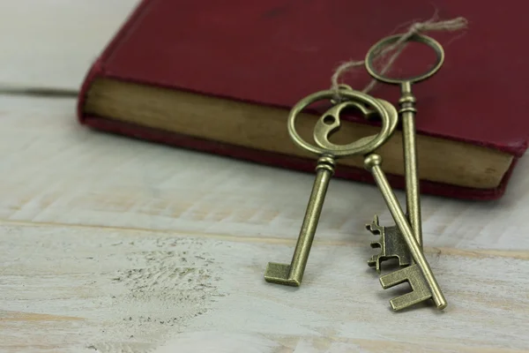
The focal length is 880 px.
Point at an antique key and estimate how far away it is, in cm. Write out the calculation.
Pixel: (409, 153)
Opposite edges: (400, 265), (413, 35)
Apparent span = √((413 − 400)² + (265 − 35)²) = 230 px
Physical span ≈ 6.9 cm
Distance = focal length × physical span / apparent span = 880 × 6.9 / 230 = 26.4 cm
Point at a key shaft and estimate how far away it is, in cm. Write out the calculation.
Pixel: (411, 159)
Opposite edges: (406, 81), (420, 245)
Apparent span = √((420 − 406)² + (245 − 81)²) = 165 px
Physical span ≈ 5.0 cm
Distance = focal length × physical span / apparent span = 880 × 5.0 / 165 = 26.7 cm
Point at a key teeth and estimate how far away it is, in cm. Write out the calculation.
Pixel: (384, 246)
Opposite edges: (373, 217), (401, 266)
Apparent span = √((401 − 373)² + (266 − 217)²) = 56 px
Physical span ≈ 1.6 cm
Distance = focal length × physical span / apparent span = 880 × 1.6 / 56 = 25.1 cm
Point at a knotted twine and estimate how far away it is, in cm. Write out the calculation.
Pixel: (398, 48)
Opposite edges: (332, 85), (463, 18)
Apparent span = √((463 − 332)² + (85 − 18)²) = 147 px
Physical span ≈ 4.8 cm
Distance = focal length × physical span / apparent span = 880 × 4.8 / 147 = 28.7 cm
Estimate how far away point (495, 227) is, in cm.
27.4
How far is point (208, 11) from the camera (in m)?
0.33
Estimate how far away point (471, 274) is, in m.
0.25
